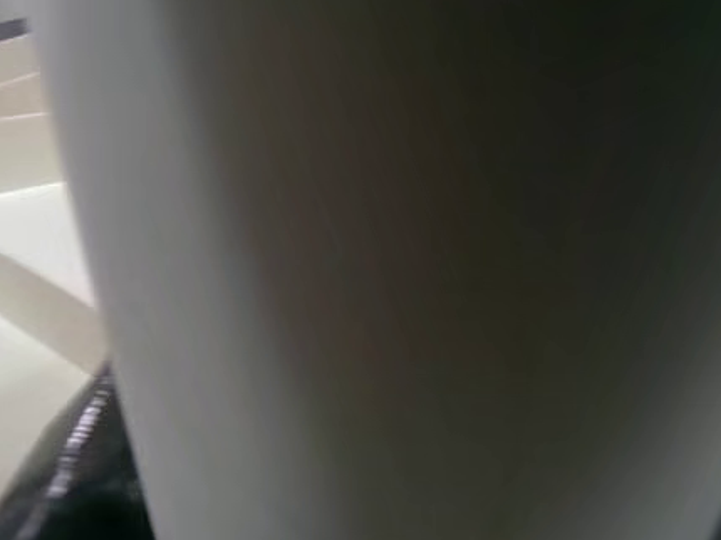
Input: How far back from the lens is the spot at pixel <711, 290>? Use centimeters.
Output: Around 5.7 cm.
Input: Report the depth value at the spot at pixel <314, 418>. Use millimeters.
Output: Maybe 62 mm.
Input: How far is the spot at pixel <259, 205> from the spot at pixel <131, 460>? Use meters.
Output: About 0.028 m, straight-line.
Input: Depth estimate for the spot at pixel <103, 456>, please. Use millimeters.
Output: The camera is 64 mm from the spot at pixel <103, 456>.
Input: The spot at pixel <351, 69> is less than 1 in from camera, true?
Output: No
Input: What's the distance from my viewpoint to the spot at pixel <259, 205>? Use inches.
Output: Looks like 2.2 in.
